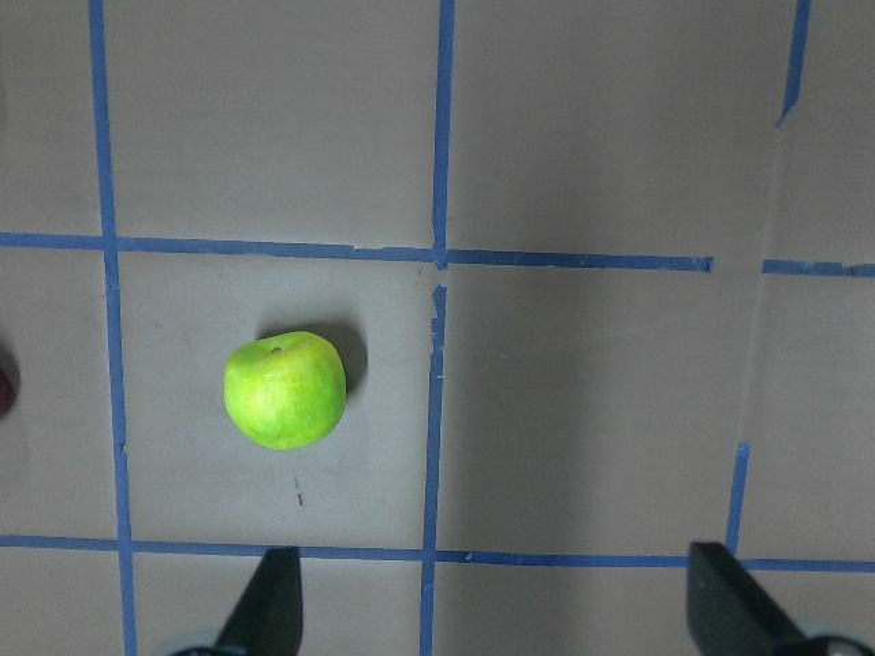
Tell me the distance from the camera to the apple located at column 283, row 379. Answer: 40.5 cm
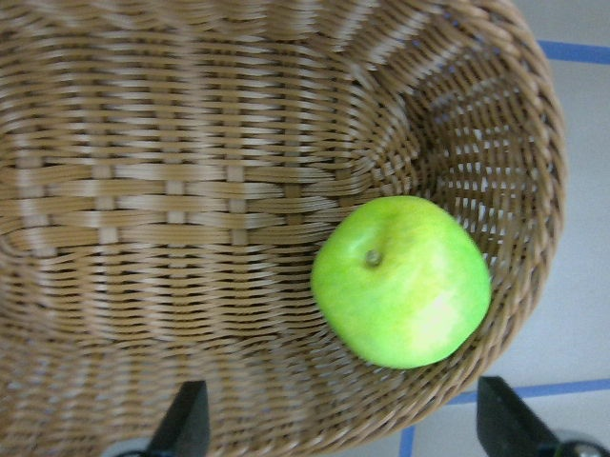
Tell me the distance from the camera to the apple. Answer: 20.4 cm
